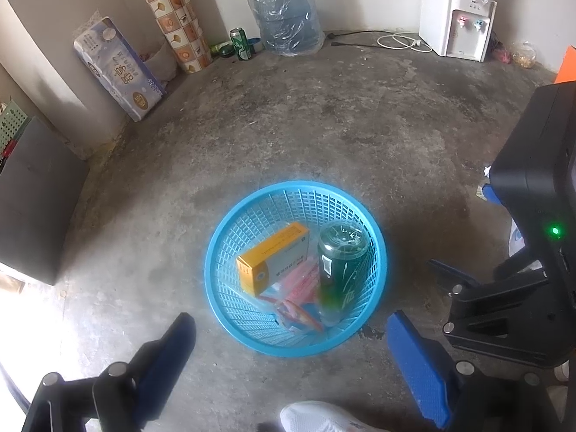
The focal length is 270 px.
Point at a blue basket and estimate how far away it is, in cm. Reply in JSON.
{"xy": [267, 211], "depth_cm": 42.8}
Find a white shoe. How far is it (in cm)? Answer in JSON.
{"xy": [323, 427], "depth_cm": 39.3}
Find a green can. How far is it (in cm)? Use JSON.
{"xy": [238, 39], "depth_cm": 86.5}
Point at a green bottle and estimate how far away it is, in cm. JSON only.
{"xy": [344, 244], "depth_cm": 34.3}
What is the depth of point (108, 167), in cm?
86.4
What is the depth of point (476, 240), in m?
0.516
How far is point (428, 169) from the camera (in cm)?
60.9
